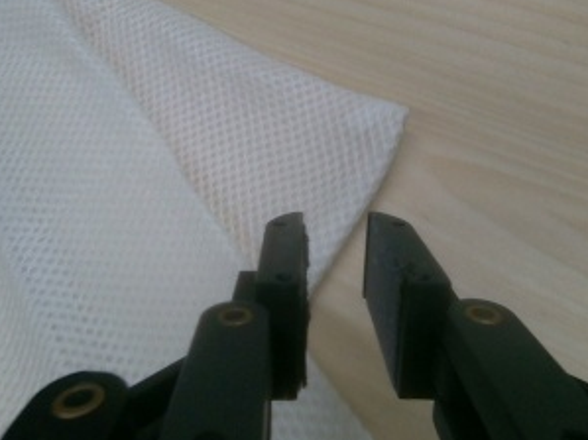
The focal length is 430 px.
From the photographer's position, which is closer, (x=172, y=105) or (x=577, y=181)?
(x=577, y=181)

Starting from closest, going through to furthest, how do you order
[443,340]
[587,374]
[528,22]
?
1. [443,340]
2. [587,374]
3. [528,22]

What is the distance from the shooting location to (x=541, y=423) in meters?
0.049

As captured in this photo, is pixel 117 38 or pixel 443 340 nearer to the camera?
pixel 443 340

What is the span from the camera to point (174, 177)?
16.9 cm

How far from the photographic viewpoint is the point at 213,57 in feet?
0.593

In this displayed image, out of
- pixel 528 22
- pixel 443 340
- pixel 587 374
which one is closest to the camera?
pixel 443 340

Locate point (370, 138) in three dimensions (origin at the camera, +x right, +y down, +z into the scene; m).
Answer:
(0.029, -0.030, 0.159)

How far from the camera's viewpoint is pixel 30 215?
17.3cm

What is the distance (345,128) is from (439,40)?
54 mm

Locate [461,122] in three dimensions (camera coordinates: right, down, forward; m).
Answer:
(0.063, -0.037, 0.161)

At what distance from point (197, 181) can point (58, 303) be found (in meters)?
0.068

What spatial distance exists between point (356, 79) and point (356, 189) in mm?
47

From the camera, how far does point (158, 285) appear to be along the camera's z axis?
15.9 cm

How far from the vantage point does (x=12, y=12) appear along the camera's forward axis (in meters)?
0.206

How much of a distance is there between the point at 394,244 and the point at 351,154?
0.260 feet

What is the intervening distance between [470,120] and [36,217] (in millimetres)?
175

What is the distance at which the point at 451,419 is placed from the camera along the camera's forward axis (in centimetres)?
6.8

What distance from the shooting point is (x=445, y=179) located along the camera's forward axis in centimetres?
15.7

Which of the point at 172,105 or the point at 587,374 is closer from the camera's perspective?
the point at 587,374

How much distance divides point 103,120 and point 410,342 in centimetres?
16.0

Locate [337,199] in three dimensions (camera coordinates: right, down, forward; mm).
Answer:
(16, -8, 155)

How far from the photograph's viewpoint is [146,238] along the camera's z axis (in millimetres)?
165
